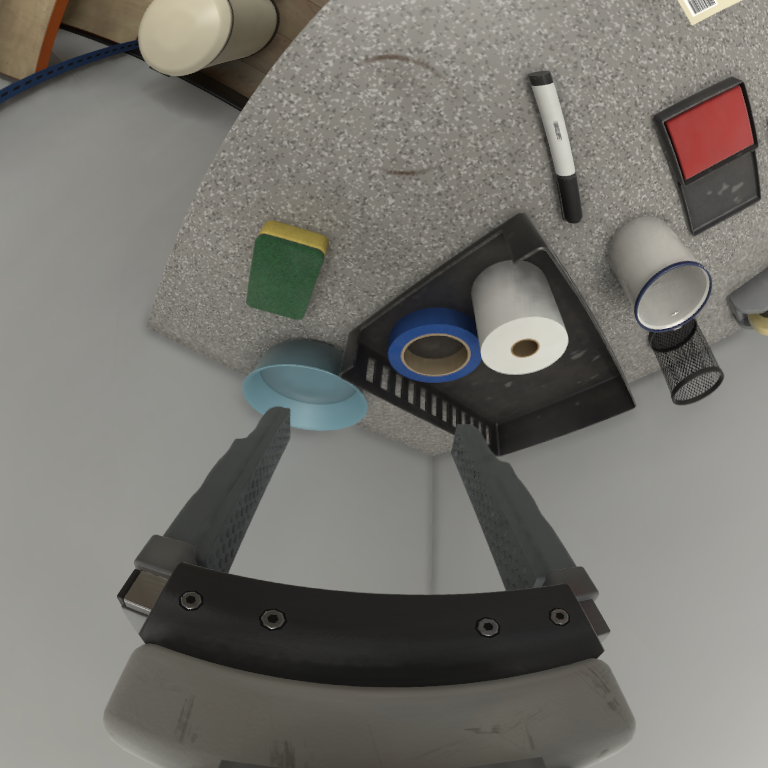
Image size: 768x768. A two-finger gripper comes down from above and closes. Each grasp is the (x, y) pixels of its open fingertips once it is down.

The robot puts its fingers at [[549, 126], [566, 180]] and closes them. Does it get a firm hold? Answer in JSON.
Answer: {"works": false, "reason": "too_narrow"}

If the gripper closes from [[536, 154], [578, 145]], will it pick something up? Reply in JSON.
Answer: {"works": true}

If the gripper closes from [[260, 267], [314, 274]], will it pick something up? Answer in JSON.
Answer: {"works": false, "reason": "too_narrow"}

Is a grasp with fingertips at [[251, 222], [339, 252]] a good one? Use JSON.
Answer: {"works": true}

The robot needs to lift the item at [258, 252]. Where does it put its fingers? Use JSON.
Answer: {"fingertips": [[247, 255], [327, 278]]}

